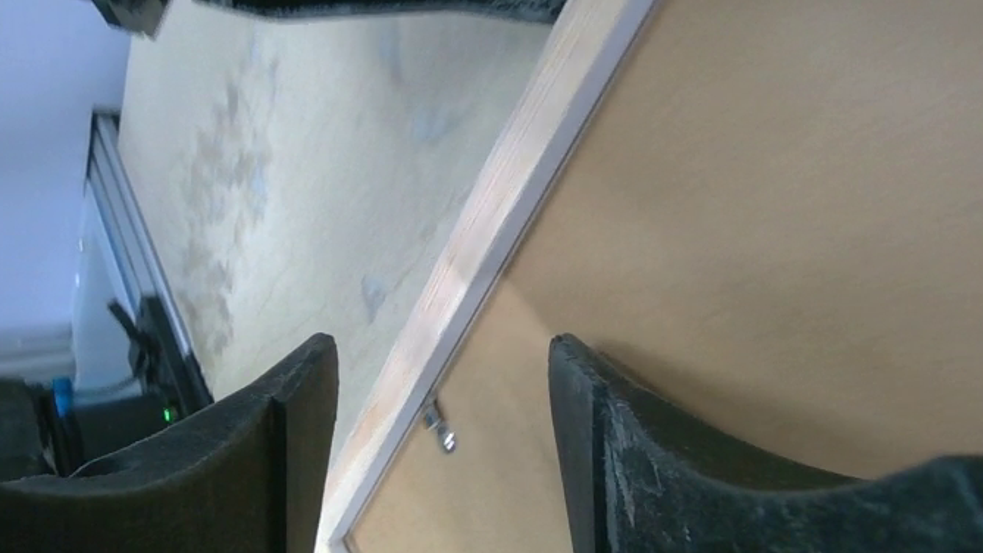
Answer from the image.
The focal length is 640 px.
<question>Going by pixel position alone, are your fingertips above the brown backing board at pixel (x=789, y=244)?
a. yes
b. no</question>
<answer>b</answer>
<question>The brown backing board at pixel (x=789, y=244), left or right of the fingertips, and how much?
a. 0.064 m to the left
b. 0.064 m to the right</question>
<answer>b</answer>
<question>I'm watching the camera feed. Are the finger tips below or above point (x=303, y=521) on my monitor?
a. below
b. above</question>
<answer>b</answer>
